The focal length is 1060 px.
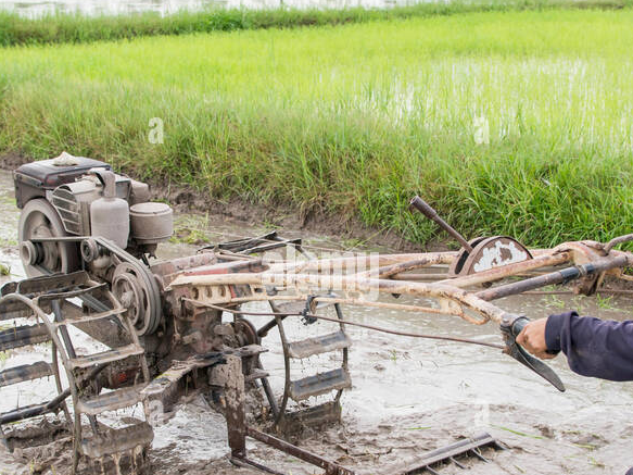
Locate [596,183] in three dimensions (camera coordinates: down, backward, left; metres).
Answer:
(-0.33, -6.51, -1.71)

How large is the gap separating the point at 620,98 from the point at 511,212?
243 centimetres

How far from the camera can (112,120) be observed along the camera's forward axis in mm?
8966

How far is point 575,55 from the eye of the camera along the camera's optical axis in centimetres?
1163

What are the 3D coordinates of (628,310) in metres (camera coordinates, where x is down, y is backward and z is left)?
(0.41, -5.95, -1.75)

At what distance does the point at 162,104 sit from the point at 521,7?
990 centimetres

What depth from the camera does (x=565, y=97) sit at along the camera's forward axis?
864cm

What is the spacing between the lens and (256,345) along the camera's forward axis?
14.3 ft

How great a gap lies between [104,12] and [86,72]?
25.1ft

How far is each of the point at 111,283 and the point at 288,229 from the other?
3520 millimetres

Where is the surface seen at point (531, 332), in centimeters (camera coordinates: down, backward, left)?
(23, -262, -53)

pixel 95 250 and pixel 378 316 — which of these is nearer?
pixel 95 250

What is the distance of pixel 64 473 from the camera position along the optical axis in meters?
4.22

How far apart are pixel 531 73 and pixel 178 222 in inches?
159

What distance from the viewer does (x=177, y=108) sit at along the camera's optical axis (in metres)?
8.73

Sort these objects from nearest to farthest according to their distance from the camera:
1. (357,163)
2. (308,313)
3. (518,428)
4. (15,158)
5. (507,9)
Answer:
(308,313), (518,428), (357,163), (15,158), (507,9)

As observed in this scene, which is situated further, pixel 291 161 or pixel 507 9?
pixel 507 9

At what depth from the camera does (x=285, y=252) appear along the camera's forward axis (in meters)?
6.11

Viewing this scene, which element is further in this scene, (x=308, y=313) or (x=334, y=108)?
(x=334, y=108)

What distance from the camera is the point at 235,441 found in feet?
14.1

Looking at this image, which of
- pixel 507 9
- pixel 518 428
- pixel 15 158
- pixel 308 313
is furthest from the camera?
pixel 507 9

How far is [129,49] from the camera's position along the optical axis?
12920 mm

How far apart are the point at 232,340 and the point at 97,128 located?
494cm
